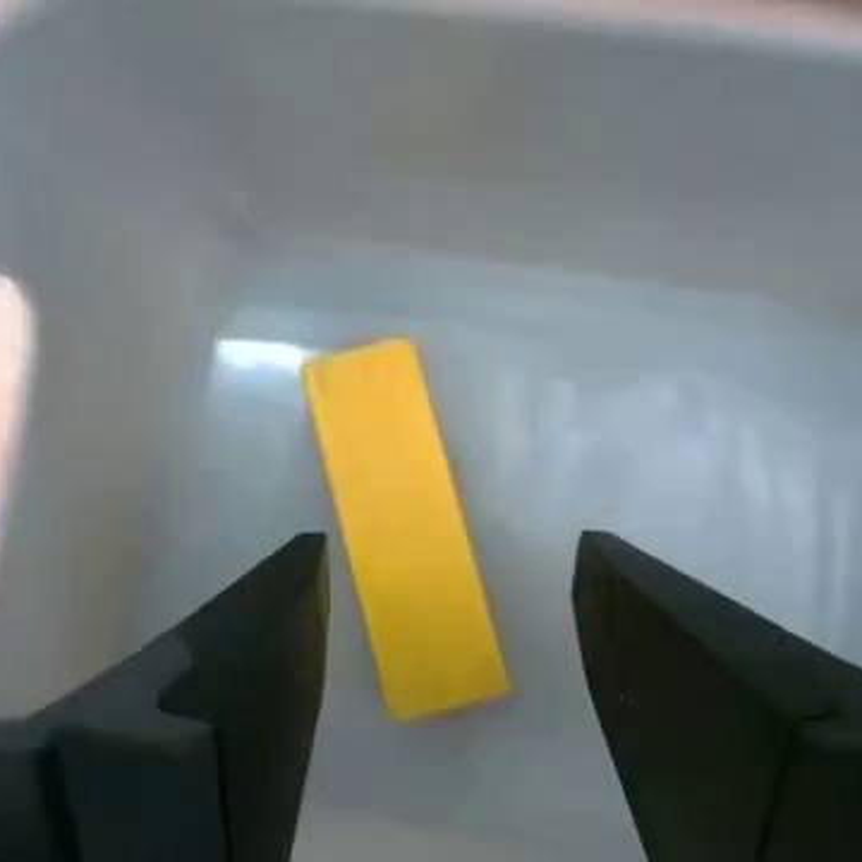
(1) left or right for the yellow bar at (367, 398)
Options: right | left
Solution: left
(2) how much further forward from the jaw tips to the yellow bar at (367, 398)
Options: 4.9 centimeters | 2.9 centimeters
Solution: 4.9 centimeters
